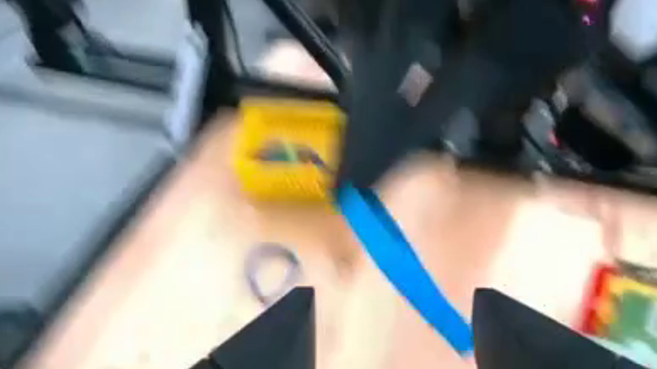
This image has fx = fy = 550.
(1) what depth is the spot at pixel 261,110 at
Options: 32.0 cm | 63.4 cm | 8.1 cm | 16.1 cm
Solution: 63.4 cm
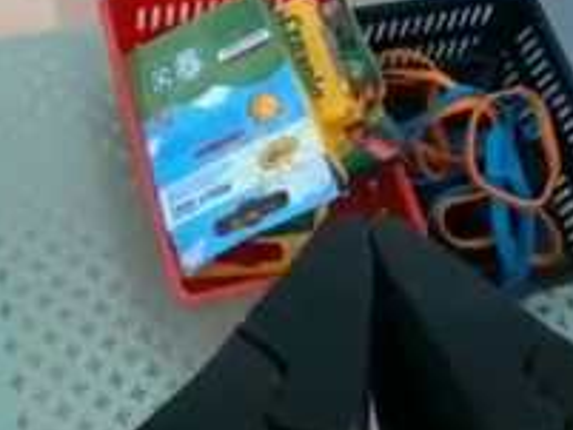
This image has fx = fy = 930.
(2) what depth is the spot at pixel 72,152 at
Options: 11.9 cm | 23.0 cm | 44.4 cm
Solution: 44.4 cm
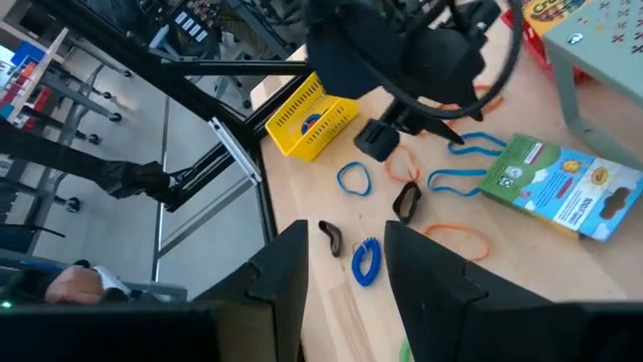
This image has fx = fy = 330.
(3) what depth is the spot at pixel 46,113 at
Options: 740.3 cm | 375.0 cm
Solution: 375.0 cm
